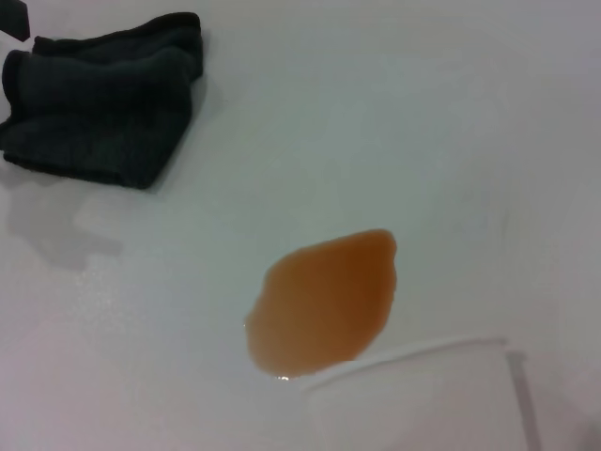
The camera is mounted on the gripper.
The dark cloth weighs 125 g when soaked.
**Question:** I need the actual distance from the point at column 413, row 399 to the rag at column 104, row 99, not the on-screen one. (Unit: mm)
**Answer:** 214

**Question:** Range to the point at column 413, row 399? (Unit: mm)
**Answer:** 226

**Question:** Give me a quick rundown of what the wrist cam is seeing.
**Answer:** A pale, smooth surface with a crumpled dark cloth in the upper left and a glossy brownish-orange puddle near the middle. A white, flat-looking item with a straight edge sits at the bottom, partly out of frame.

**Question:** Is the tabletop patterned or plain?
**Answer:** Plain, no pattern

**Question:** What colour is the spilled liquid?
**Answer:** The spill is brownish-orange.

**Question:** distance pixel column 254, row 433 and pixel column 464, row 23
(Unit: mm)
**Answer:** 235

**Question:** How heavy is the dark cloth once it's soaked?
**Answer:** It weighs 125 g when soaked.

